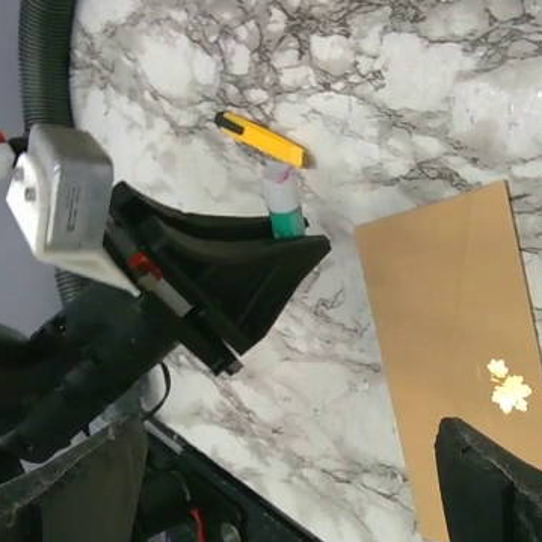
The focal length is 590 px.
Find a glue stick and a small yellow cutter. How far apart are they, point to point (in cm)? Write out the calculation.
Glue stick: pixel (280, 180), depth ≈ 32.8 cm
Small yellow cutter: pixel (239, 127), depth ≈ 44.0 cm
Difference across the image ≈ 8.2 cm
Depth difference = 44.0 - 32.8 = 11.2 cm
Distance = √(difference across the image² + depth difference²) = √(8.2² + 11.2²) = 13.9 cm
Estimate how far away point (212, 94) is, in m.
0.466
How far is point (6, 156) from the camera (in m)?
0.247
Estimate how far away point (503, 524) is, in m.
0.096
